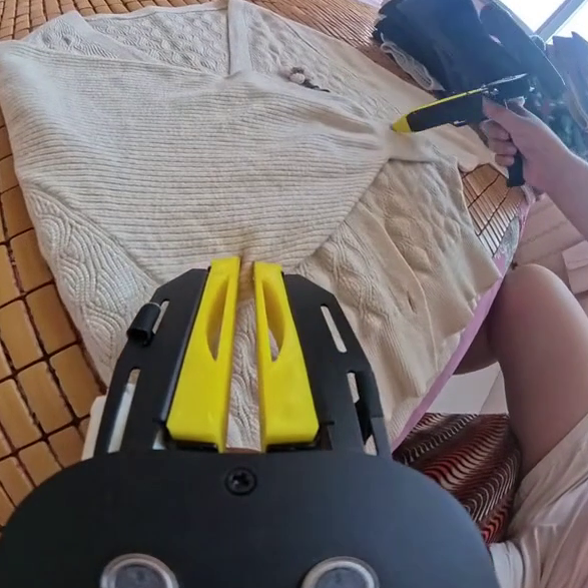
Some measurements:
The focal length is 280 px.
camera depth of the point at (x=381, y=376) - 25.8 cm.
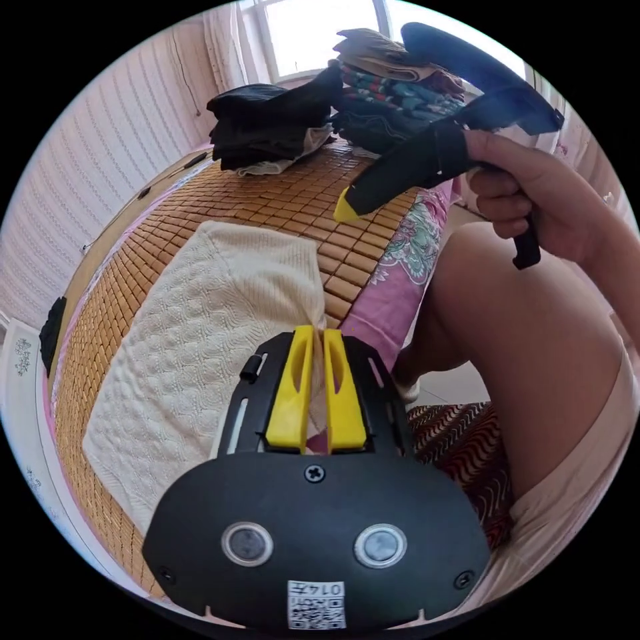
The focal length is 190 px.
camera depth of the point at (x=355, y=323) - 26.1 cm.
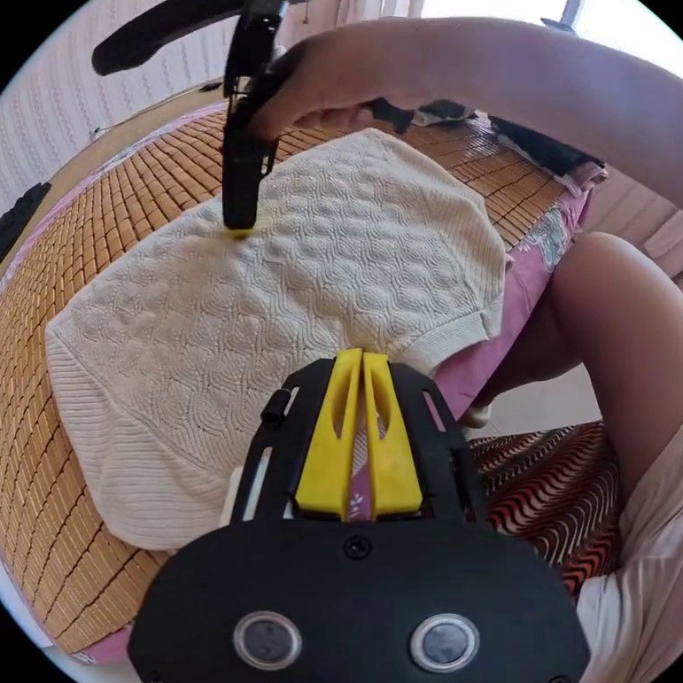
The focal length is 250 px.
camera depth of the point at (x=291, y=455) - 7.2 cm.
